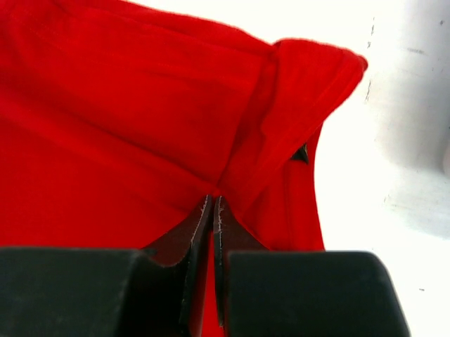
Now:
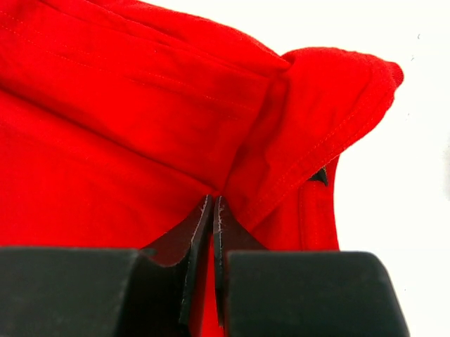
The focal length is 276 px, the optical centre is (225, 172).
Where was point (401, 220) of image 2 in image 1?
[367, 185]
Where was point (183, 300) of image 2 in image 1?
on the gripper
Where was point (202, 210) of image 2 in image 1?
on the gripper
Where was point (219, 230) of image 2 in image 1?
on the gripper
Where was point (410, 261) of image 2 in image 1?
[377, 222]
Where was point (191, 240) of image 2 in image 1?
on the gripper
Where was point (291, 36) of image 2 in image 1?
[268, 26]
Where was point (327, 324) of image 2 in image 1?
on the gripper
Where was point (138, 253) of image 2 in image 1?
on the gripper
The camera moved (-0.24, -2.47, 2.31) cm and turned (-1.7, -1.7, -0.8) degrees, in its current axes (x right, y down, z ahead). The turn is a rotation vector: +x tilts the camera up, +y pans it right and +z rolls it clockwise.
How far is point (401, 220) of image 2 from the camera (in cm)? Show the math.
In image 1: (367, 185)
Lens distortion: small
Corrected for the turn = (367, 185) rotated by (1.7, 1.7, 0.8) degrees = (377, 179)
Parallax in y = 179 - 220 = -41 px
Pixels from centre = 179 - 172 = 7 px
Depth = (focal length * move down - pixels from centre * move ahead) / parallax = (276 * (-2.47) - 7 * 2.31) / (-41) = (-681.72 - 16.17) / (-41) = -697.89 / (-41) = 17.0 cm
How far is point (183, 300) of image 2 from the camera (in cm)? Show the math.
In image 1: it moves with the camera, so can't triangulate
Estimated depth ~ 5.7 cm
